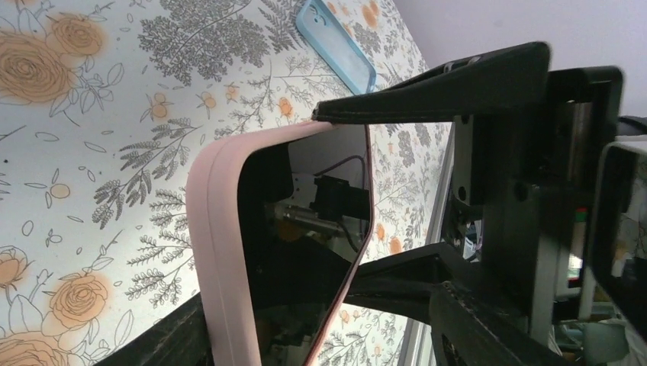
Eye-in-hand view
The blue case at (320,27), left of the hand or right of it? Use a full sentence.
Measured against the claw, the blue case at (320,27) lies left.
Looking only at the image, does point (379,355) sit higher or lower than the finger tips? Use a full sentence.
Point (379,355) is lower in the image.
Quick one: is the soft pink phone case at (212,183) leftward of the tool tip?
Yes
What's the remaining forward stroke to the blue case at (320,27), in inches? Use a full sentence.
The forward distance from the fingertips along the gripper's pointing direction to the blue case at (320,27) is 16.6 inches.
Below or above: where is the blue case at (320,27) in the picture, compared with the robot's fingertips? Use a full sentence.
In the picture, the blue case at (320,27) is above the robot's fingertips.
